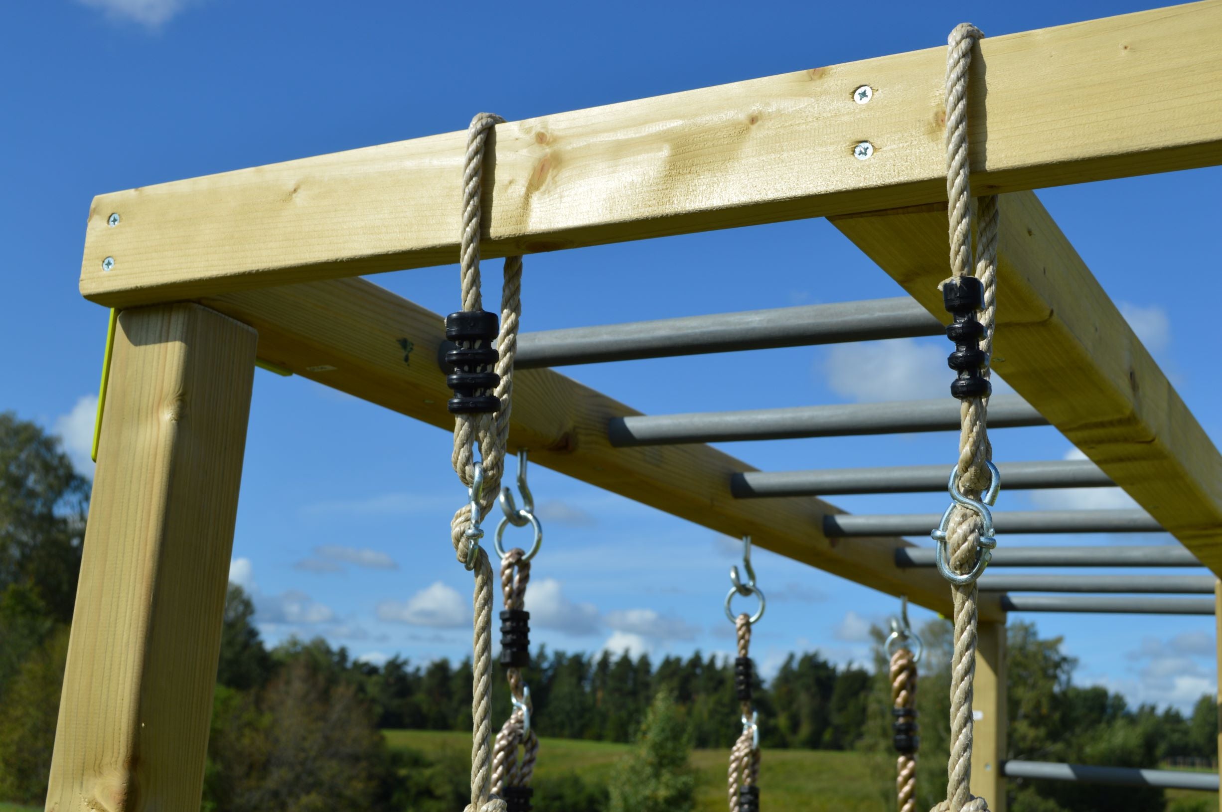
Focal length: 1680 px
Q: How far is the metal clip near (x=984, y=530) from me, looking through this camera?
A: Approx. 0.93 meters
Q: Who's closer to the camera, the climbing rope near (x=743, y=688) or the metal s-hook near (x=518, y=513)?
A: The metal s-hook
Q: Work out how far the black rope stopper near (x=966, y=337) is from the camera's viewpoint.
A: Approx. 0.95 meters
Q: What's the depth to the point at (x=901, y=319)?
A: Approx. 1.38 meters
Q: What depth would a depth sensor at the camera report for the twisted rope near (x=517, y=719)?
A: Approx. 1.26 meters
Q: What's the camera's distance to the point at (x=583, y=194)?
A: Approx. 1.06 meters
